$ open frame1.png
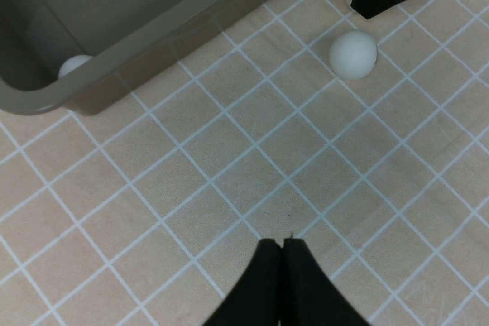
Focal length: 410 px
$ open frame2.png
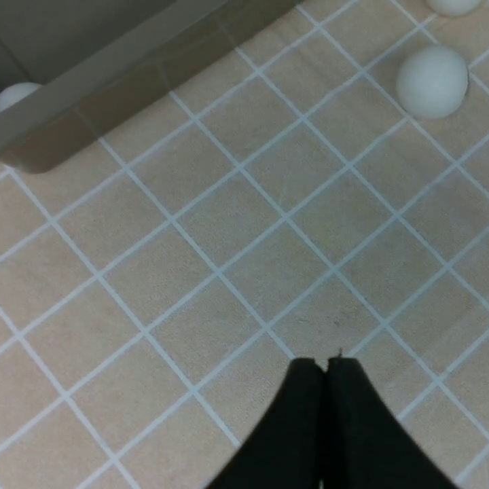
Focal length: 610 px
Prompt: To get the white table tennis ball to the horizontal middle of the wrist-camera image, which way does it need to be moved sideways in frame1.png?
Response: left

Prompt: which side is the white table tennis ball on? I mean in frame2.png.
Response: right

